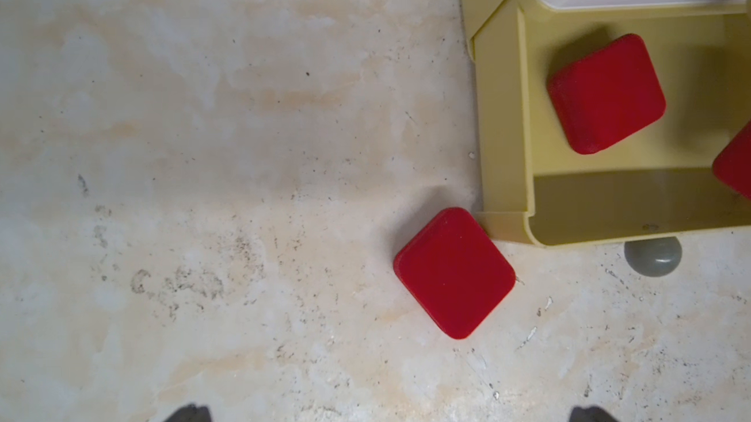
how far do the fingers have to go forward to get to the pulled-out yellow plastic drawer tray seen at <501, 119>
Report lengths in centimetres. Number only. 14.1
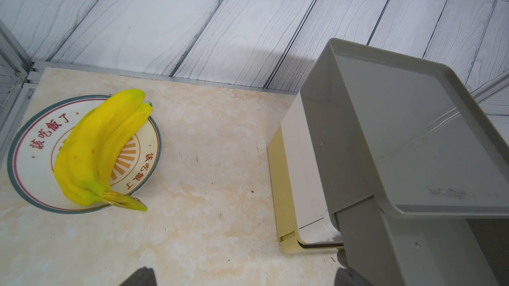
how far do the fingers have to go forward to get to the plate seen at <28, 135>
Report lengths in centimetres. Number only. 21.7
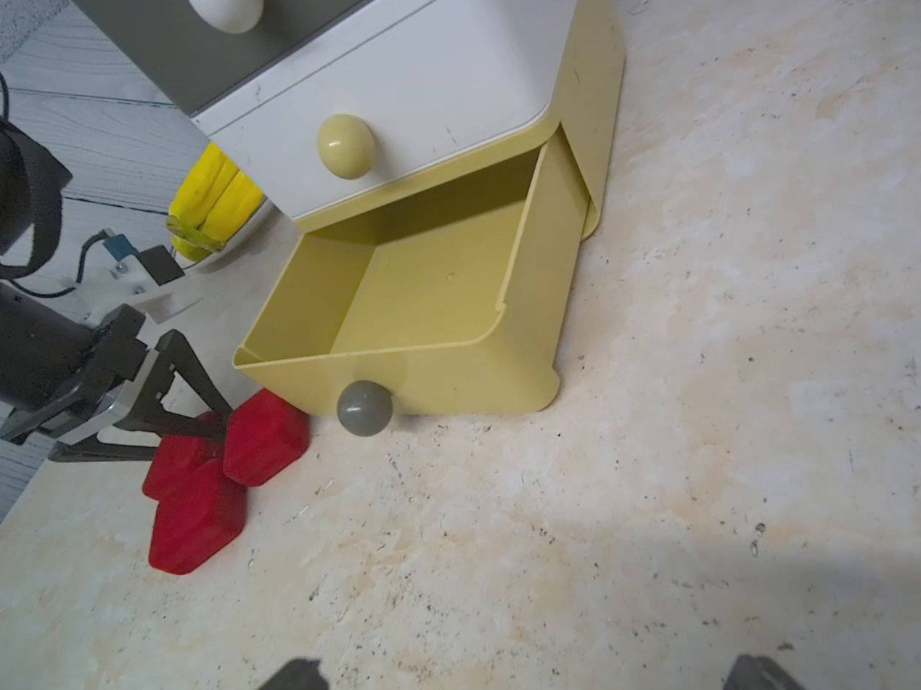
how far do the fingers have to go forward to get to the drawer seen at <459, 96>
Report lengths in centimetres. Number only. 20.7
